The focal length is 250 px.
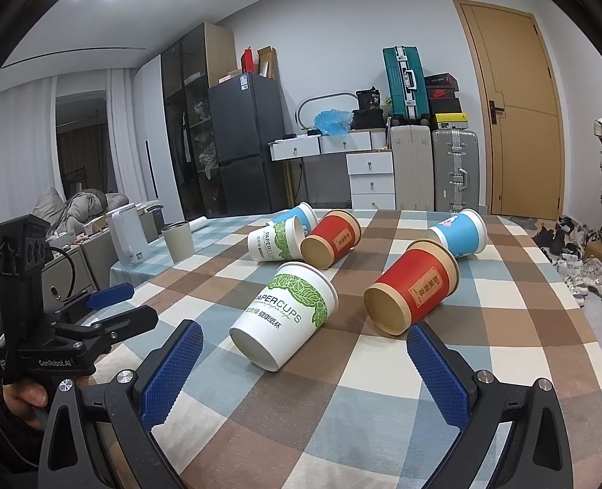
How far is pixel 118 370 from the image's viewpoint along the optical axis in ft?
0.63

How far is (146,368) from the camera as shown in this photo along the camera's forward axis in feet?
0.22

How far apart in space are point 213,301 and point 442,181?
5.713 feet

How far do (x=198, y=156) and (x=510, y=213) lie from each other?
331.6cm

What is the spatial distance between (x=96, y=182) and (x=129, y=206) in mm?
3663

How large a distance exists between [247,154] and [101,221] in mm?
1447

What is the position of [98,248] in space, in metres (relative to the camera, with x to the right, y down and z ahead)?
(-0.903, 0.006, 0.834)

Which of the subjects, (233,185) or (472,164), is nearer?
(472,164)

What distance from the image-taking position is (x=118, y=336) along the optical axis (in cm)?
12.6

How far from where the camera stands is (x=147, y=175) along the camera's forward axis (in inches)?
113.54

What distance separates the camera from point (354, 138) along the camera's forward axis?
5.646 feet

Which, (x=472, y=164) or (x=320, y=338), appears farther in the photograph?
(x=472, y=164)

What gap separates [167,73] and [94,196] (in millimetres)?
1970

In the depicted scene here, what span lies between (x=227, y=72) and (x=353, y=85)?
1.43m

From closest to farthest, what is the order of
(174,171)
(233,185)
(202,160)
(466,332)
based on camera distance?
(466,332)
(233,185)
(202,160)
(174,171)

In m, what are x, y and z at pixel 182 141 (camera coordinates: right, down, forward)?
(-1.404, -1.235, 2.510)

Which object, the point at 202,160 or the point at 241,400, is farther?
the point at 202,160

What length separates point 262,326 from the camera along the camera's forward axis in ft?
0.57

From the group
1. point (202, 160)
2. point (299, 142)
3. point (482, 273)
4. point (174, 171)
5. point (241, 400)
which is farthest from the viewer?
point (174, 171)

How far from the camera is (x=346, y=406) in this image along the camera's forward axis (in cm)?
14.6

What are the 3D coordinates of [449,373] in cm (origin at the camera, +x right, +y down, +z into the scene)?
(5.0, 4.3, 6.5)

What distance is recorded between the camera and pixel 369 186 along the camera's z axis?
180.1 centimetres

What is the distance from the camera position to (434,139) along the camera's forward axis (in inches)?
57.50
